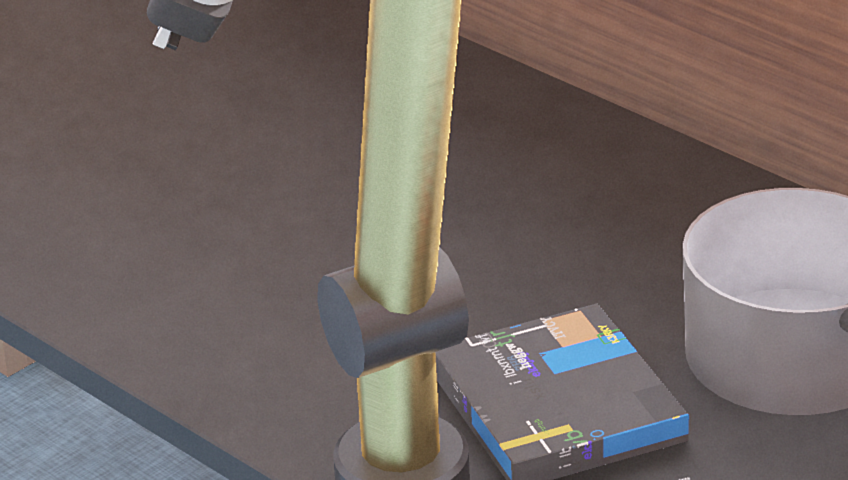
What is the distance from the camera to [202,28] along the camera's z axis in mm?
2162

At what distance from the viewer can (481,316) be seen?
2.23 m

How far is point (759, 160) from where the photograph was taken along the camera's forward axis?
8.358 ft

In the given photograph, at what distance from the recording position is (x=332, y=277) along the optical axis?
1.94m

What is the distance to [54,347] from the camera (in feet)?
7.30

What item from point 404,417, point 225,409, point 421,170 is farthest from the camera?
point 225,409

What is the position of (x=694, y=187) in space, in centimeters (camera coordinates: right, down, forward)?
(22.8, -4.4, 237.8)

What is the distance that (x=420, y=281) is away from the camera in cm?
191.8

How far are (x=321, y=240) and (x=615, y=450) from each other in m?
0.39

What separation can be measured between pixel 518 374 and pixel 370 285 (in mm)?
238

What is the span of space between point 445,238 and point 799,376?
1.212 feet

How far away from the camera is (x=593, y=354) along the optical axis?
2139 millimetres

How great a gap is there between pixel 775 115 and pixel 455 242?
359mm

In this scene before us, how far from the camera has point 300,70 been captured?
257.2cm

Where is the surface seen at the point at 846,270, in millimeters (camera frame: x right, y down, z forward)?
(331, 24, 2212)

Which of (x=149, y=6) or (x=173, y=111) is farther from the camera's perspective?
(x=173, y=111)

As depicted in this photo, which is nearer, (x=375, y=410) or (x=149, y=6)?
(x=375, y=410)

